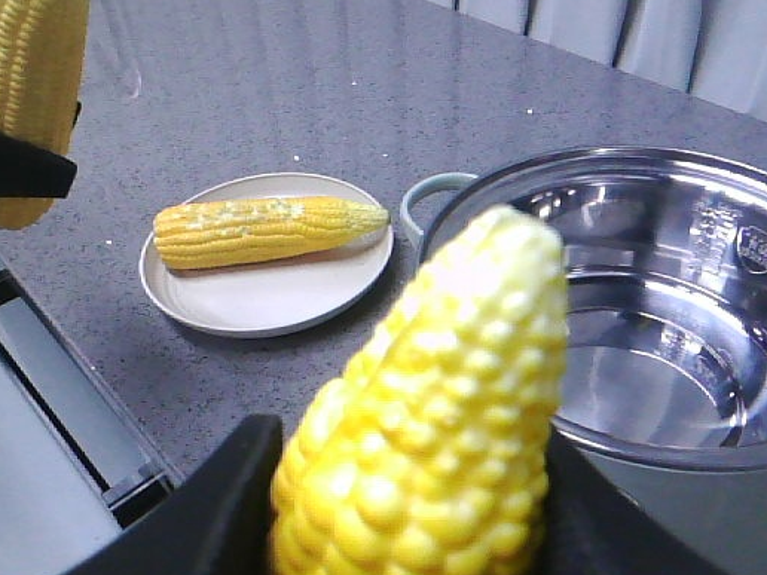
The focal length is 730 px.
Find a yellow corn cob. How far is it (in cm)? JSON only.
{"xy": [410, 483], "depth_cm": 8.4}
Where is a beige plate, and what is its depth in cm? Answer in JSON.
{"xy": [275, 297], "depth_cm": 55.6}
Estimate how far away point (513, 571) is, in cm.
8.8
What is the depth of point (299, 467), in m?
0.094
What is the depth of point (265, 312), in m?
0.545
